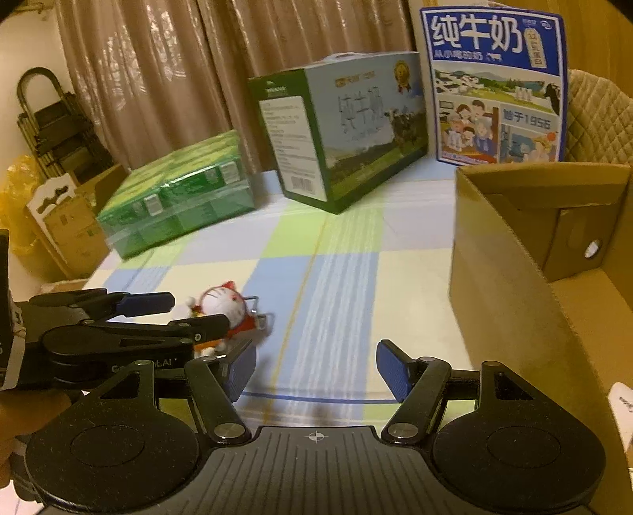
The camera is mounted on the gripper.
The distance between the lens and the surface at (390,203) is 40.2 centimeters.
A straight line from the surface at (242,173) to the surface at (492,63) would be 41.6 centimeters long.
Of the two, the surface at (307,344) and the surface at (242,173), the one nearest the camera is the surface at (307,344).
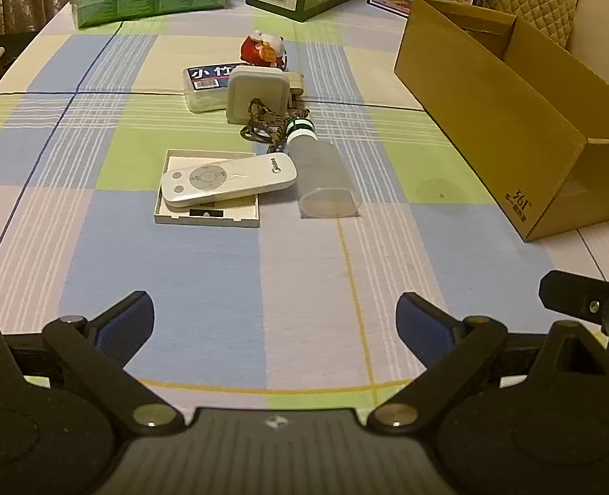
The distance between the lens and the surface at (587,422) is 5.4 centimeters.
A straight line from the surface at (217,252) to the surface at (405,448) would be 27.8 centimeters long.
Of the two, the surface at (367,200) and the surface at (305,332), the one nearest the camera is the surface at (305,332).
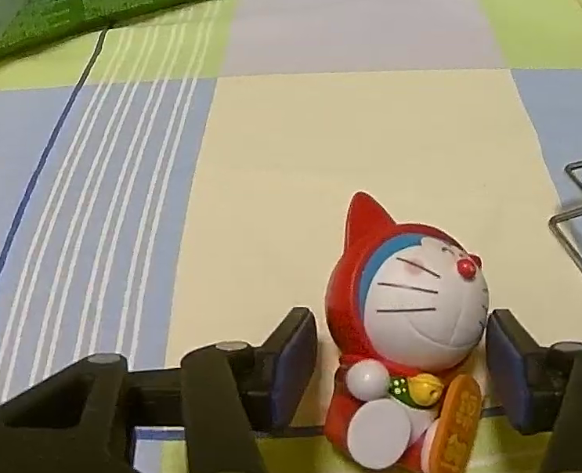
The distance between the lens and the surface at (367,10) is 31.2 centimeters.
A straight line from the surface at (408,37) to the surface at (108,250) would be 18.9 centimeters long.
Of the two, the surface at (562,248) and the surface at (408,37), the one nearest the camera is the surface at (562,248).
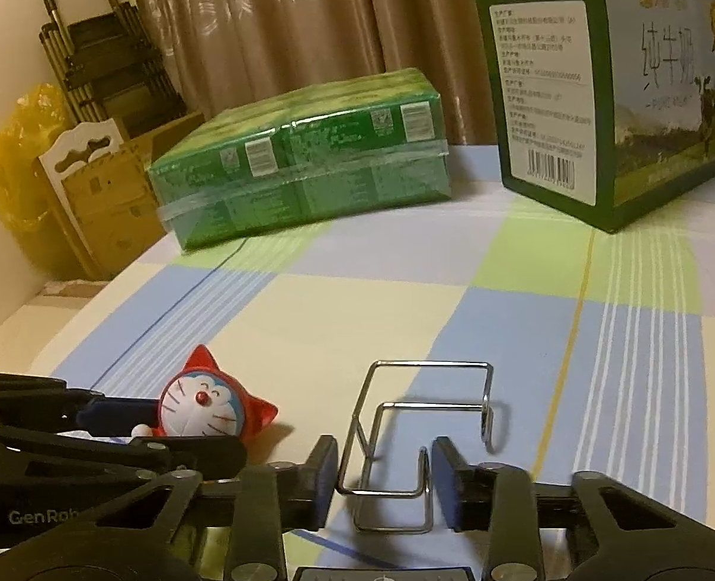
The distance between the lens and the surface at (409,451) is 18.3 centimeters.
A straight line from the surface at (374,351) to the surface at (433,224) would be 14.8 centimeters long.
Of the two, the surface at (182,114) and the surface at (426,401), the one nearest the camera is the surface at (426,401).
